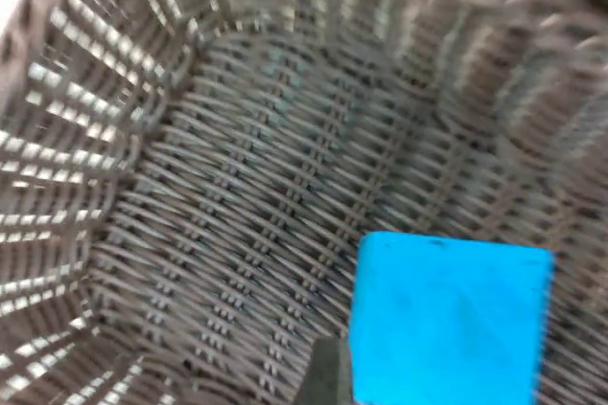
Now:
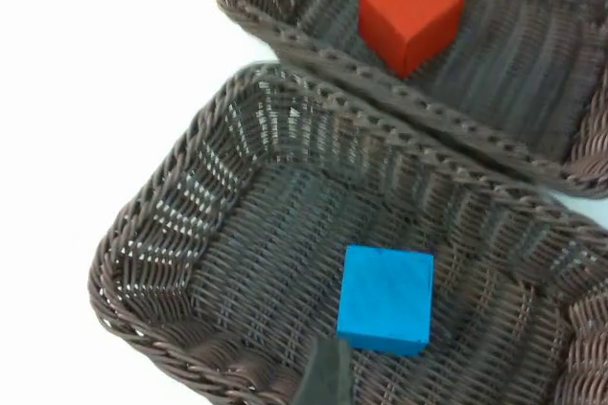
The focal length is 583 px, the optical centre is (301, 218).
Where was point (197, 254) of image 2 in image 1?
[98, 213]
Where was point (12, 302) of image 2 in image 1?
out of view
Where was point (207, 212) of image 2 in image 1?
[107, 137]
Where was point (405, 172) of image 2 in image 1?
[489, 61]
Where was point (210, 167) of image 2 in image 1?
[99, 50]
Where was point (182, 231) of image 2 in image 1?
[60, 178]
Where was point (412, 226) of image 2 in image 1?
[485, 157]
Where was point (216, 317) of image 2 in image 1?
[139, 325]
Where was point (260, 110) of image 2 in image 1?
out of view
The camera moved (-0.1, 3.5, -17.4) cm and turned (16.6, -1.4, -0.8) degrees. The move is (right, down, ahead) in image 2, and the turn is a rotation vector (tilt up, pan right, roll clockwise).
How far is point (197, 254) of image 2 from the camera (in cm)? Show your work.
Match in image 1: (98, 213)
Lens distortion: small
With the camera's turn undone = (98, 213) rotated by (-16.6, 1.4, 0.8) degrees = (105, 383)
Parallax in y = 383 - 254 = 129 px
Pixels from centre = 383 - 218 = 165 px
Depth = (focal length × move down - pixels from centre × move ahead) / parallax = (583 × 3.5 - 165 × (-17.4)) / 129 = (2040.5 - (-2871)) / 129 = 4911.5 / 129 = 38.1 cm
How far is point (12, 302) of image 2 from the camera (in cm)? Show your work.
Match in image 1: out of view, so can't triangulate
Depth by eye ≈ 39.2 cm
